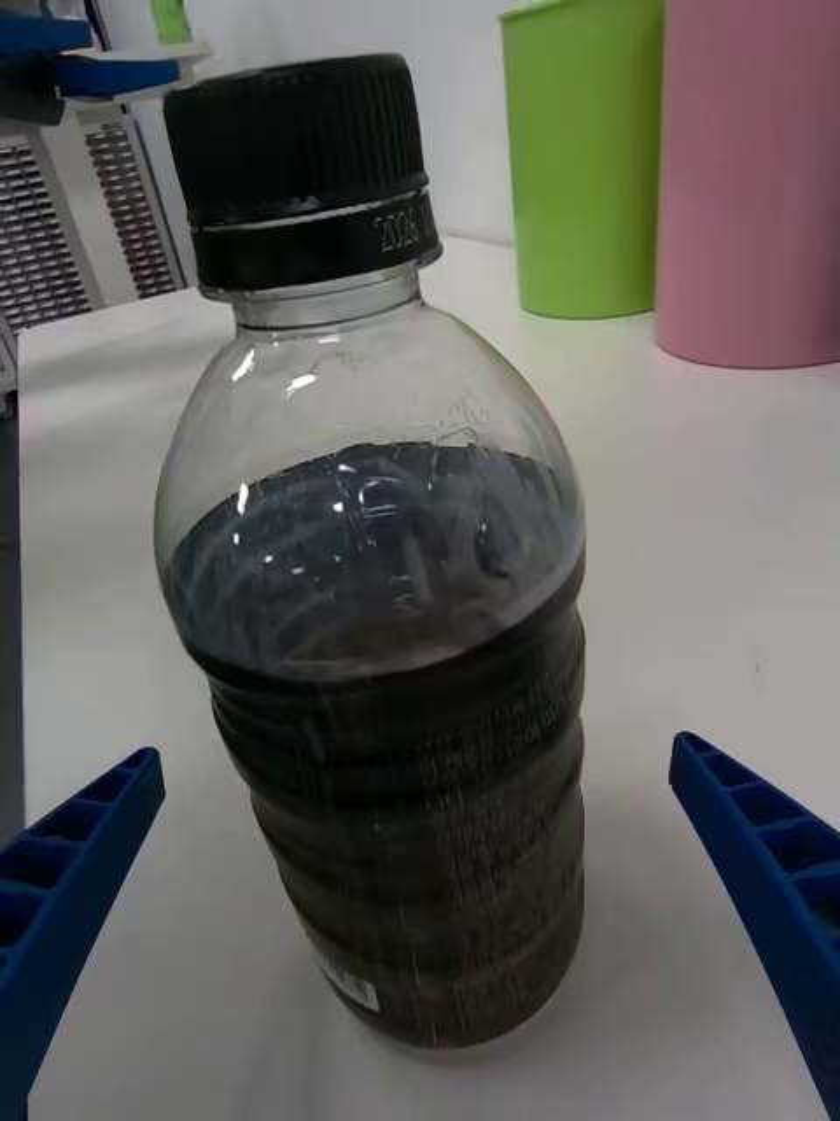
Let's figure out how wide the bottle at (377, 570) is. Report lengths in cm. 6.4 cm
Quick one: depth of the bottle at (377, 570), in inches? 3.4 in
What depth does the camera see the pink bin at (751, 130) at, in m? 0.385 m
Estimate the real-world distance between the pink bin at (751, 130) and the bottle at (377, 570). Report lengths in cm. 43.3 cm
